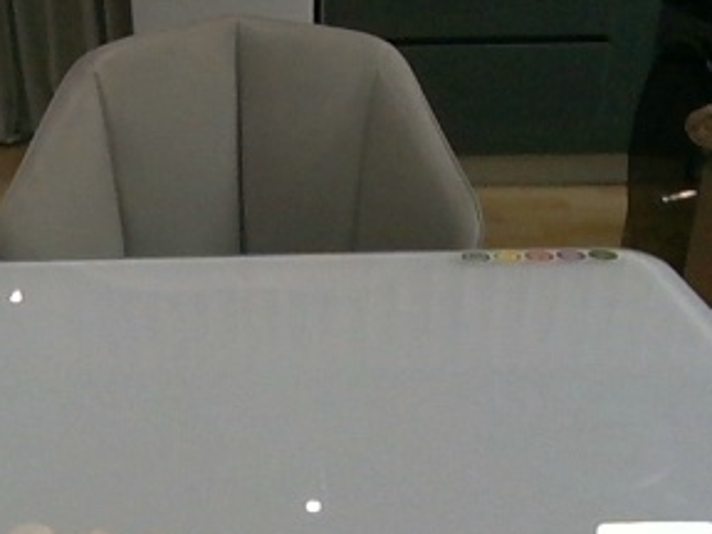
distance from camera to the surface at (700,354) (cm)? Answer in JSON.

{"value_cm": 73.9}

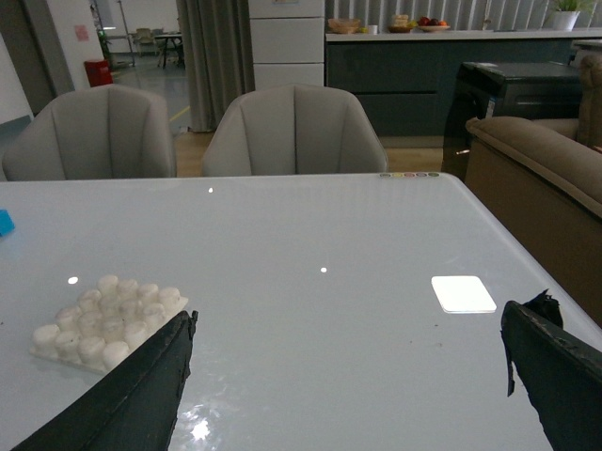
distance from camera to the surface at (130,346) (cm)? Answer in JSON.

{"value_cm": 40.3}

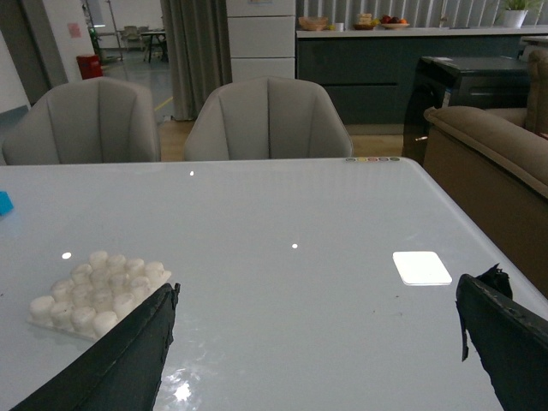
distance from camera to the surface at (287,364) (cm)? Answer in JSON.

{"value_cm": 37.4}

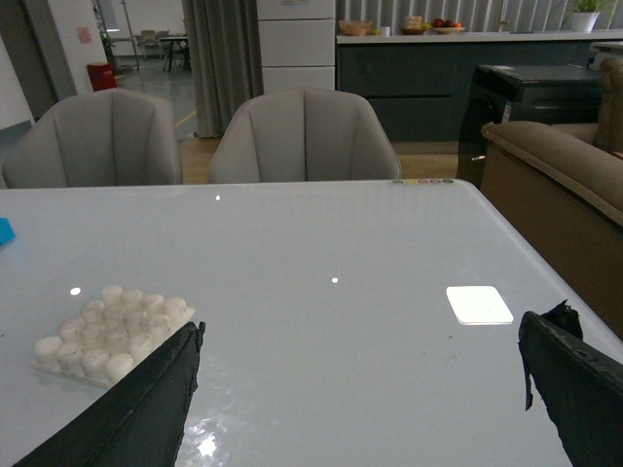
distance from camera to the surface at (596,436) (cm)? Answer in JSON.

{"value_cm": 7.6}

